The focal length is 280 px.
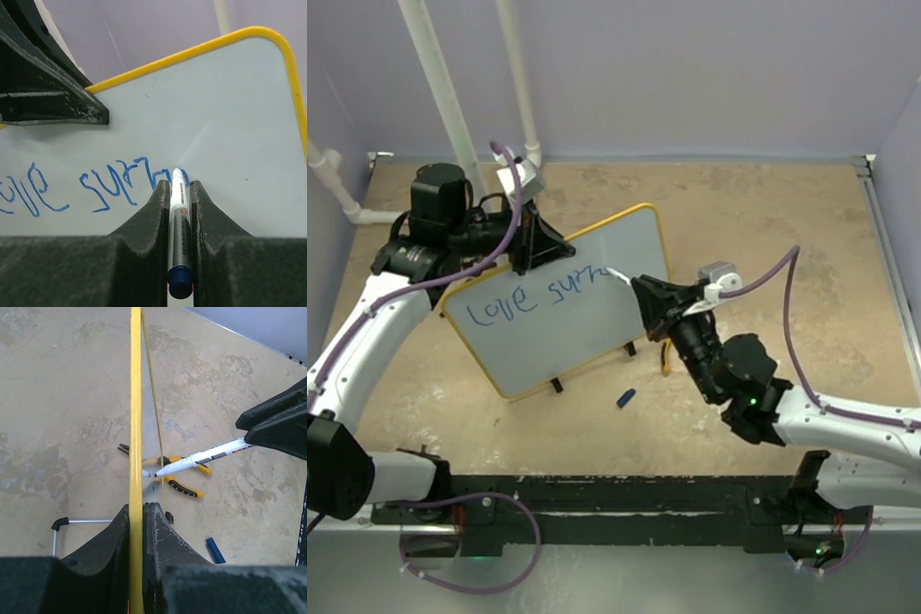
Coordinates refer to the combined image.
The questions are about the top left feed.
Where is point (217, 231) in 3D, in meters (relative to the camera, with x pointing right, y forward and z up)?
(0.020, 0.083, -0.024)

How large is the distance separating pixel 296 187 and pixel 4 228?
0.976ft

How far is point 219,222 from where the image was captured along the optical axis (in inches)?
3.53

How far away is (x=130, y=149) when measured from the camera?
233 millimetres

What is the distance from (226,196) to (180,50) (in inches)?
23.51

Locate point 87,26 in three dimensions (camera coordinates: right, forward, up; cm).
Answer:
(-17.9, 79.0, 35.1)

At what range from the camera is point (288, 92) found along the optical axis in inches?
6.98

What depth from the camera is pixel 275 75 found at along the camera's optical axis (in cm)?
17.5

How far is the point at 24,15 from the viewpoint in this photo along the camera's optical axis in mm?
215

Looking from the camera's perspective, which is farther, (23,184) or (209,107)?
(23,184)

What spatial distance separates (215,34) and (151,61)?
0.23 m

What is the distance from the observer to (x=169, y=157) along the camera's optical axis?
8.87 inches

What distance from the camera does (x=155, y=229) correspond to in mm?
88

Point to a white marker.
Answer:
(179, 217)

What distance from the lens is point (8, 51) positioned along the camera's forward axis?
0.680ft

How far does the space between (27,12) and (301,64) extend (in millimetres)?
540

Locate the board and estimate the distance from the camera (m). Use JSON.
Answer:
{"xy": [240, 128], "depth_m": 0.197}

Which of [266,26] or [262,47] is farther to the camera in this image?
[266,26]

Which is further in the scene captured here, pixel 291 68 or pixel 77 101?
pixel 77 101
